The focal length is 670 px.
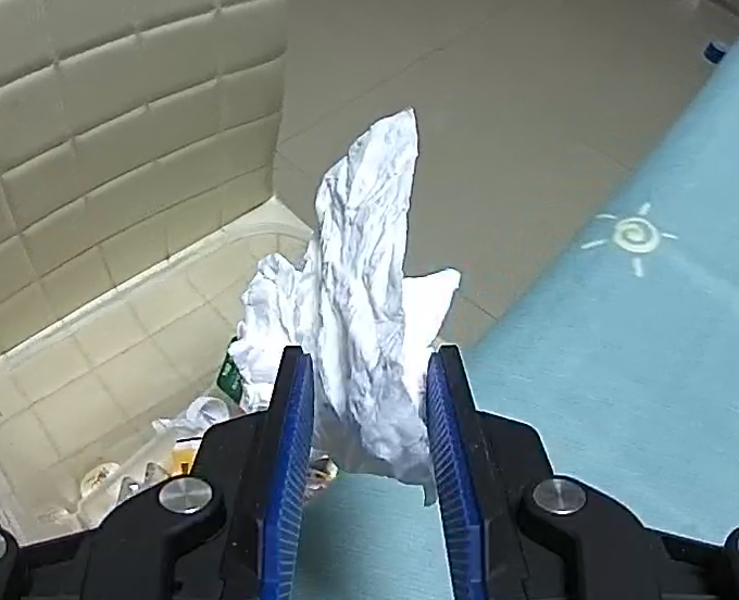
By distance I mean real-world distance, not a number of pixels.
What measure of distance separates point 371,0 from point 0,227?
1534 mm

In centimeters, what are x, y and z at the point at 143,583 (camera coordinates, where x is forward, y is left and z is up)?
(6.6, 2.4, -3.2)

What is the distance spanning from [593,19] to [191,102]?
1.75m

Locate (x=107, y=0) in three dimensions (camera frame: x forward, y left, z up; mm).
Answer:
(387, 175, 193)

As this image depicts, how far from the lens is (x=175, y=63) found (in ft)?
1.51

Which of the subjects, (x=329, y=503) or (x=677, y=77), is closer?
(x=329, y=503)

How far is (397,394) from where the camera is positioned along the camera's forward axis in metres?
0.13

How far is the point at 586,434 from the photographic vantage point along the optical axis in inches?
9.39

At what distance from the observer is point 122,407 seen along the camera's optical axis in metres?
0.54

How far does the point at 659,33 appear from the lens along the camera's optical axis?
6.196ft

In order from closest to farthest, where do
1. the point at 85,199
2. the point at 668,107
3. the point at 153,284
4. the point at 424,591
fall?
the point at 424,591
the point at 85,199
the point at 153,284
the point at 668,107

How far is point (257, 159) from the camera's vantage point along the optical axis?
2.001ft

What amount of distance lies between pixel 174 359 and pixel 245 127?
0.21 m

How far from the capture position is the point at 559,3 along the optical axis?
1878 mm

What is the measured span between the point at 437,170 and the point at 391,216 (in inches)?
50.25

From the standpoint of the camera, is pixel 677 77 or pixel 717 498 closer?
pixel 717 498

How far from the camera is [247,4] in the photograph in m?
0.46

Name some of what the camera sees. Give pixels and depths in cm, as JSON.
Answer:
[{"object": "white tissue", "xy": [367, 276], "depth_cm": 13.6}]
